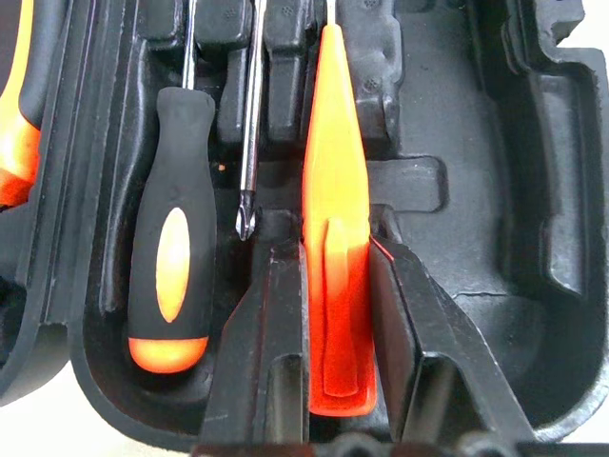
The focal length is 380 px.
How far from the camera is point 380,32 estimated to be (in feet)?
0.371

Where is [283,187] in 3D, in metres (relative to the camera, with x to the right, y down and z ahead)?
(-0.007, -0.013, 0.117)

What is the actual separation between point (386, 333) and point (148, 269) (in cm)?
6.4

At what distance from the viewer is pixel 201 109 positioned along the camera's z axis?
0.367 ft

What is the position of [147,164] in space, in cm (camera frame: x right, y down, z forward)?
(-4.7, -1.9, 11.0)

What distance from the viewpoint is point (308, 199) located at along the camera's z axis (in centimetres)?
9.3

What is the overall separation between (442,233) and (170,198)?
81 mm

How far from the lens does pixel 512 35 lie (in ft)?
0.364

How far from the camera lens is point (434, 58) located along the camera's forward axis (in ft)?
0.421

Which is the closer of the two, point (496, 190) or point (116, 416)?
point (116, 416)

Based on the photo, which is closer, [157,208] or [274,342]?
[274,342]

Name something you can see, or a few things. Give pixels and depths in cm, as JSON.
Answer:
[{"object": "orange-and-black screwdriver", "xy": [172, 258], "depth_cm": 10.0}, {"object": "orange utility knife", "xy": [335, 171], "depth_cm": 9.4}]

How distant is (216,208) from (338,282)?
0.049 metres

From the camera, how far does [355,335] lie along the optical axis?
0.086 meters

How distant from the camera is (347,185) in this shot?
0.093 metres

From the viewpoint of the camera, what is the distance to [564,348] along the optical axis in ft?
0.321

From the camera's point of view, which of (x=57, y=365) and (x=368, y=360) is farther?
(x=57, y=365)
